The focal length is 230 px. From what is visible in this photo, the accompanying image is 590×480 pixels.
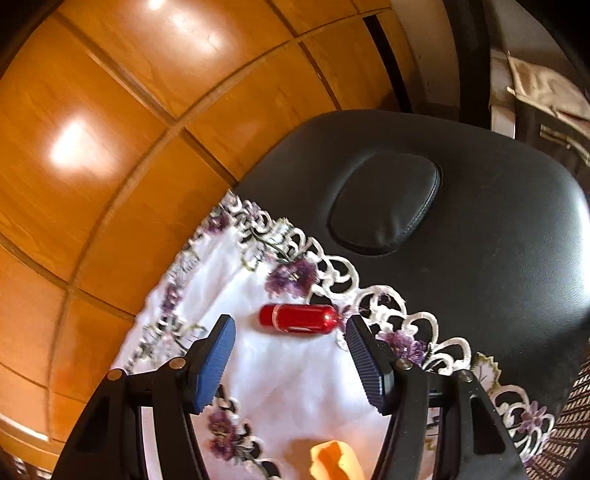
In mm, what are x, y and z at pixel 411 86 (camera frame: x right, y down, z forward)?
(511, -723, 647)

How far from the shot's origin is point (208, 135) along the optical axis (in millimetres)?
373

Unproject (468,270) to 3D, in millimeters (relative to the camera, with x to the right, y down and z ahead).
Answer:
(145, 10, 143)

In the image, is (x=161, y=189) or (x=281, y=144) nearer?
(x=161, y=189)

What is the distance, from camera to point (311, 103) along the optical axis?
47.7 cm

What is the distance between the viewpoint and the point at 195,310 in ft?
0.936

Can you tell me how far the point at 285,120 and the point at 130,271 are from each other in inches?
18.65

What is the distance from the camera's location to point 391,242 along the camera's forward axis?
0.652 feet

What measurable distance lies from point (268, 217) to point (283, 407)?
225mm

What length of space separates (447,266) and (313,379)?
145mm

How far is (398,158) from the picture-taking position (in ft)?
0.787

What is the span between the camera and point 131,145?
0.949 feet

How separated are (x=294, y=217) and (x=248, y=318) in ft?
0.426

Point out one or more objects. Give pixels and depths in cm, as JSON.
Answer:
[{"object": "black padded seat", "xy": [479, 240], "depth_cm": 14.6}]

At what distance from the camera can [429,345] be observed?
133 millimetres

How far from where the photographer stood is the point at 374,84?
57.4cm

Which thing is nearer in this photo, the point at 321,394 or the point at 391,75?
the point at 321,394

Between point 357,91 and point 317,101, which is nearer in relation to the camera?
point 317,101
